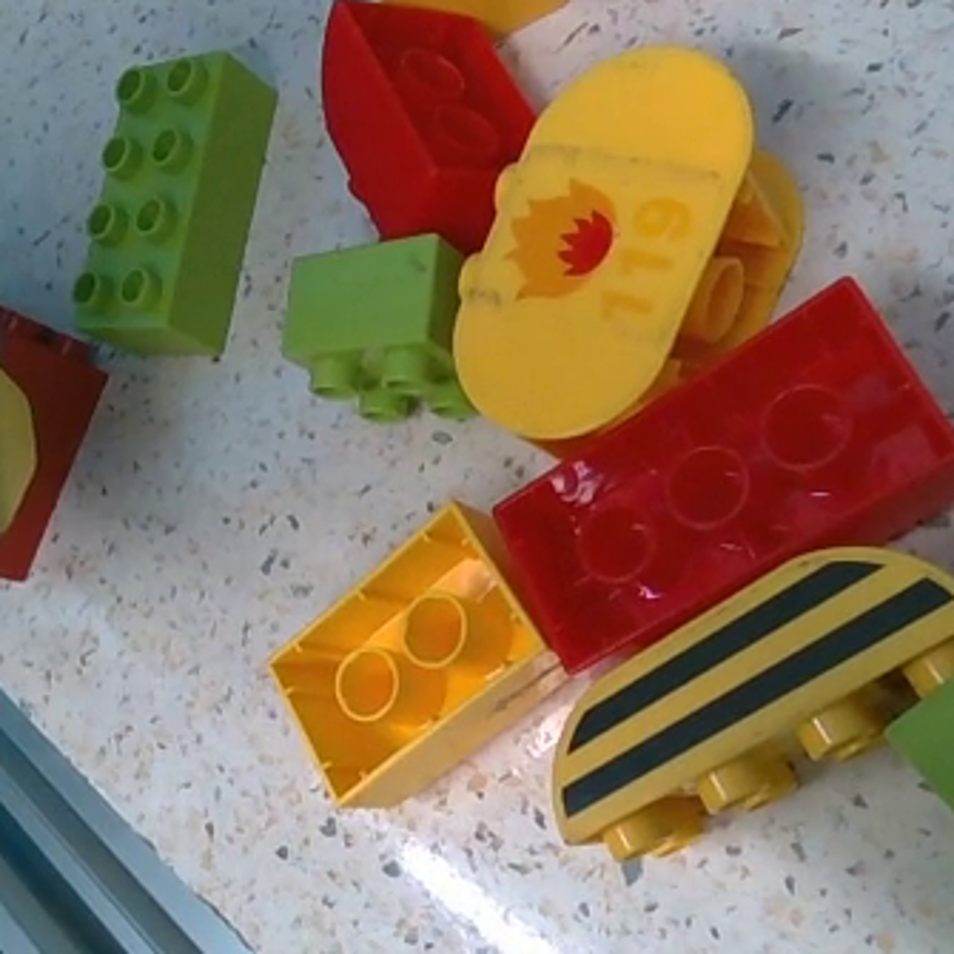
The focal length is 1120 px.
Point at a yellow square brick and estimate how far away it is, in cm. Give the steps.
Location: (414, 679)
Opposite edges: (357, 586), (478, 748)
Size in pixels = √((478 - 357)² + (748 - 586)²) = 202 px
True size ≈ 3.5 cm
Distance = focal length × true size / size in pixels = 1120 × 3.5 / 202 = 19.4 cm
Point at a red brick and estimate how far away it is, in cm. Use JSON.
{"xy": [727, 508], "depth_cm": 16.4}
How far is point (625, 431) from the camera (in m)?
0.172
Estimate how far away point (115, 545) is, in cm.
26.8
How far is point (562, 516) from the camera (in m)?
0.178
